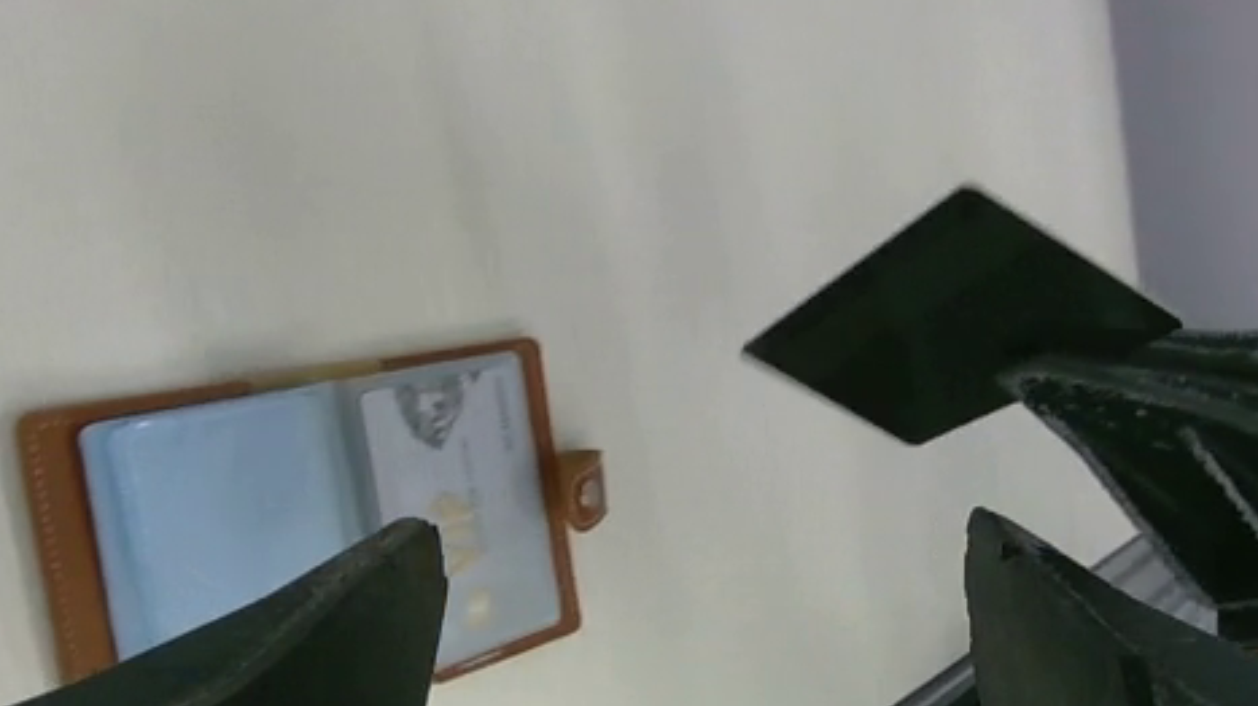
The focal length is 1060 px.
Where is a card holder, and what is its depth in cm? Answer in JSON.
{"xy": [189, 499], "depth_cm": 27.7}
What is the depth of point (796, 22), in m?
0.457
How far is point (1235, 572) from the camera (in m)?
0.233
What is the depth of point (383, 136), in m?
0.325
